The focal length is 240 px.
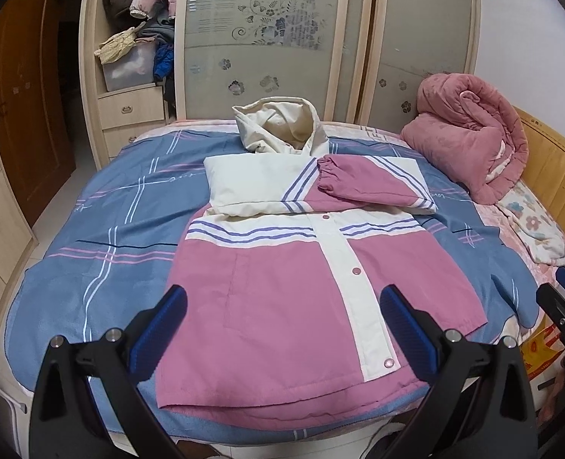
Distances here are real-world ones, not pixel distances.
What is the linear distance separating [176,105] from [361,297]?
3.870ft

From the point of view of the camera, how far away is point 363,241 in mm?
450

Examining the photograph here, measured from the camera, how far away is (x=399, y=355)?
28.3cm

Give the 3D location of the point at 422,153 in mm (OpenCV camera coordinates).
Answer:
(685, -364, 952)

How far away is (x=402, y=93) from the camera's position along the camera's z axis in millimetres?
1101

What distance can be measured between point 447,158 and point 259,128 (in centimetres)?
79.1

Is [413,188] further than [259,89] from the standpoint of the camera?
No

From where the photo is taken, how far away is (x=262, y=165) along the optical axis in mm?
553

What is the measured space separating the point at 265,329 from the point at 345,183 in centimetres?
39.2

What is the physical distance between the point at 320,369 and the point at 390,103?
1412 millimetres

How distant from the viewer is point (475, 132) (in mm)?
699

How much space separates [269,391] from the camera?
235 mm

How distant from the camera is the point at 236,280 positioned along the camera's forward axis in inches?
13.74

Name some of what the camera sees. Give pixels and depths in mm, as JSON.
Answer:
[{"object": "bed", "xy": [103, 251], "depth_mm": 365}, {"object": "cream hood", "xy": [279, 129], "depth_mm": 663}]

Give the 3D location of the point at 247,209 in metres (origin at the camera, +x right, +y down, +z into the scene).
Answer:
(-0.072, -0.040, 0.471)

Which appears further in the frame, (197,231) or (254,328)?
(197,231)

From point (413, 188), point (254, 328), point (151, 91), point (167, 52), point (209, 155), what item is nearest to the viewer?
point (254, 328)

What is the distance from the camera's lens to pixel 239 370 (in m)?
0.245
